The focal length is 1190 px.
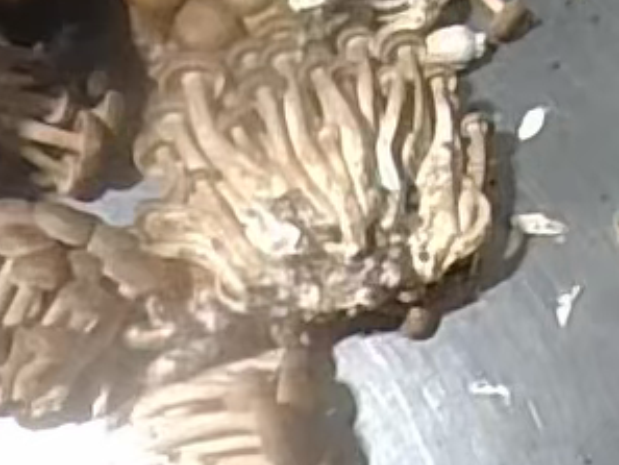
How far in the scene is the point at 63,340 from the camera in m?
0.541

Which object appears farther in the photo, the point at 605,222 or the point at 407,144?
the point at 605,222

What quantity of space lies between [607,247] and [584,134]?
6.8 centimetres

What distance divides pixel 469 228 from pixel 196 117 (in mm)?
141

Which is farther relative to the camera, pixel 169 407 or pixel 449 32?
pixel 449 32

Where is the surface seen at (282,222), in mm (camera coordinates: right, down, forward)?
(-12, -5, 558)

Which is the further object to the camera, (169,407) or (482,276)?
(482,276)

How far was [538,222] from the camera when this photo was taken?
0.643 metres

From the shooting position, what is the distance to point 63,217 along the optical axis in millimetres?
567

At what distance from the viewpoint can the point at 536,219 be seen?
25.35 inches

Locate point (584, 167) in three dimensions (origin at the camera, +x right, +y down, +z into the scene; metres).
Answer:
(0.153, -0.036, 0.656)

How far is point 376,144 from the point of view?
22.16 inches

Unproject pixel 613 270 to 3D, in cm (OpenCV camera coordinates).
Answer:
(16.4, 2.0, 63.5)

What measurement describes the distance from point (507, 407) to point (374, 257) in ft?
0.400

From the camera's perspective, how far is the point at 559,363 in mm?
623

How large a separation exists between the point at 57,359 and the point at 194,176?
103 millimetres

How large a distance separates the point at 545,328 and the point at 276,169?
17.9cm

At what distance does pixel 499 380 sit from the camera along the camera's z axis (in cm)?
62.4

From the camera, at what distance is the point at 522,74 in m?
0.681

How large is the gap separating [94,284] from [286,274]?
0.087m

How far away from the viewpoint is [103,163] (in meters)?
0.633
